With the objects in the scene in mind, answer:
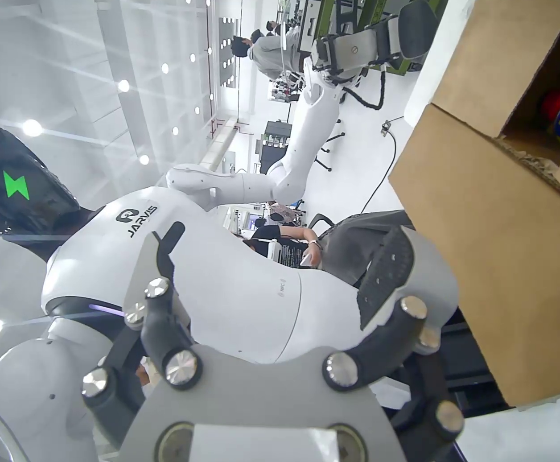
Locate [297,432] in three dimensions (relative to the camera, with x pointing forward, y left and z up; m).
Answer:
(0.049, -0.004, -0.047)

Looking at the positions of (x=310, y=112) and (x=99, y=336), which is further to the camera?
(x=310, y=112)

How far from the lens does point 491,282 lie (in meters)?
0.17

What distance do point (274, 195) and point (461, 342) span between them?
0.70m

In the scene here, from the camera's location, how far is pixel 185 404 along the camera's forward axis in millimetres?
51

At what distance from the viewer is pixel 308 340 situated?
15.47 inches

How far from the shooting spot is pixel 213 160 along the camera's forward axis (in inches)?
214.08

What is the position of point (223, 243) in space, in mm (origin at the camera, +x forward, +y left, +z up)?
(417, 115, -26)

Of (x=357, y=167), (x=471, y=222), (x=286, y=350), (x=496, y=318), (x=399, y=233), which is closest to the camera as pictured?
(x=399, y=233)

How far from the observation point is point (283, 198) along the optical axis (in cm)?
64.5

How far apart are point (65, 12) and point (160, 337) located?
4.72 metres

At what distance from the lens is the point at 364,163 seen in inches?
82.33

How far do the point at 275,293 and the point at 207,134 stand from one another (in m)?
6.46

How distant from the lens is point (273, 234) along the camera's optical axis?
4.326ft

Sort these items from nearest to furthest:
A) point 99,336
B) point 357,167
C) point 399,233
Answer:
point 399,233 < point 99,336 < point 357,167

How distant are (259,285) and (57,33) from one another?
14.627ft

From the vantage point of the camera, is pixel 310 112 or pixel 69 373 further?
pixel 310 112

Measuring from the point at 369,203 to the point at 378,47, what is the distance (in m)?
1.79

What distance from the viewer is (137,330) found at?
74 mm

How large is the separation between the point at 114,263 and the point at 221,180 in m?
0.35

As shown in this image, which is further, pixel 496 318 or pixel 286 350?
pixel 286 350

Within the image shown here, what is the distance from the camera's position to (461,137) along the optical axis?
0.690ft

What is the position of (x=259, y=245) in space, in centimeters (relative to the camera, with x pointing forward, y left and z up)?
(122.7, 12.9, -8.9)
